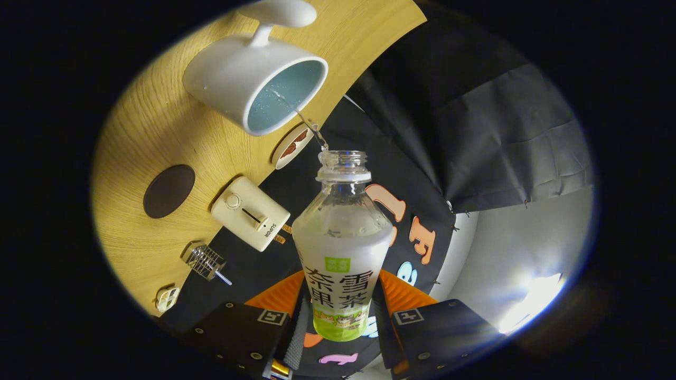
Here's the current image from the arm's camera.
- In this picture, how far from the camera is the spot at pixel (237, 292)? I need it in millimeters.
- The camera is 419 millimeters from the spot at pixel (237, 292).
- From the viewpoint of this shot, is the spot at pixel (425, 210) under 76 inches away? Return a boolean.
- true
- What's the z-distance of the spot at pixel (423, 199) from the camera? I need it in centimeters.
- 92.3 centimeters from the camera.
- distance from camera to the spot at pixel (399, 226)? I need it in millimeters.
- About 791 millimeters from the camera.
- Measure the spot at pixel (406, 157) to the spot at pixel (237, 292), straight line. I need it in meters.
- I get 1.078 meters.
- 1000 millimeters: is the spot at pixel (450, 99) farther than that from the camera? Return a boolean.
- false
